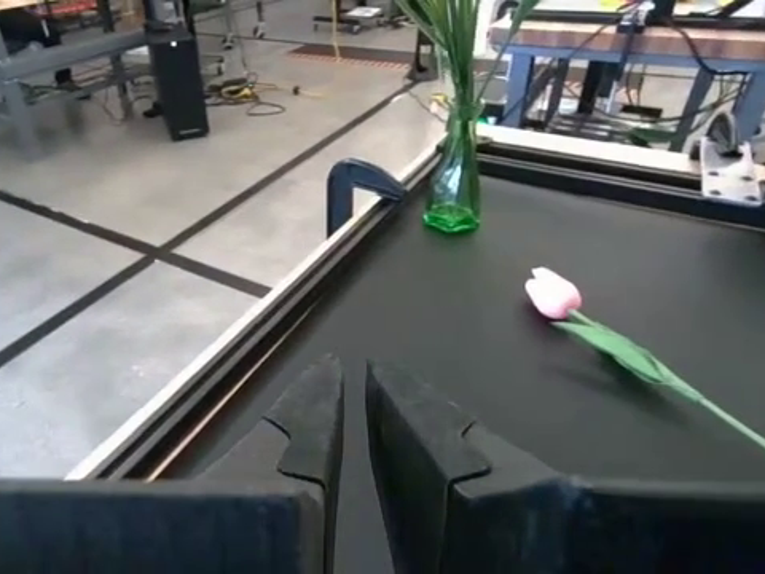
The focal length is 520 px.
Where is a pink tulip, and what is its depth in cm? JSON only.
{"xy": [553, 294], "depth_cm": 41.1}
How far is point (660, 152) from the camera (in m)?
0.651
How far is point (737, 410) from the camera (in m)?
0.339
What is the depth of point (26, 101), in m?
3.073
